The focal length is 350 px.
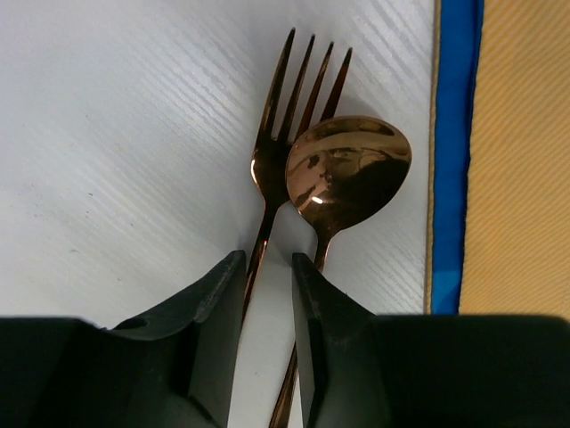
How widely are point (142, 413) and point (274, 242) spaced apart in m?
0.099

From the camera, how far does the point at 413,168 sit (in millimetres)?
126

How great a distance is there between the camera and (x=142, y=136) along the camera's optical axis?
129mm

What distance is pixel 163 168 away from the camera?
0.442 feet

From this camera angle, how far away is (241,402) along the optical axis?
20.4 cm

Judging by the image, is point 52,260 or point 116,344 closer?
point 116,344

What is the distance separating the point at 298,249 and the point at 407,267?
0.047 meters

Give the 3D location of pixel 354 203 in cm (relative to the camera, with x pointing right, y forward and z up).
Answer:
(2.5, 12.1, 0.5)

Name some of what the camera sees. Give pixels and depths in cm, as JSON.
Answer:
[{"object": "copper fork", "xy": [267, 174], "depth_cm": 13.0}]

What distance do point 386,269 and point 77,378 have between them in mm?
131

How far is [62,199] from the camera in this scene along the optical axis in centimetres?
14.6

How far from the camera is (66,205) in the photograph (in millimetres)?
147

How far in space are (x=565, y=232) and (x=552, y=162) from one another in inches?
1.24

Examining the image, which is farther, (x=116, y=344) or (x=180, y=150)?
(x=180, y=150)

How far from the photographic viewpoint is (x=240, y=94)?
119mm

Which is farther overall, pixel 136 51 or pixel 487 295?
pixel 487 295

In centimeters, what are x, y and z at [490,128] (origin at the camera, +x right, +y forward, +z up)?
(7.0, 11.5, 3.0)

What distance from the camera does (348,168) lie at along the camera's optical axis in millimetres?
113
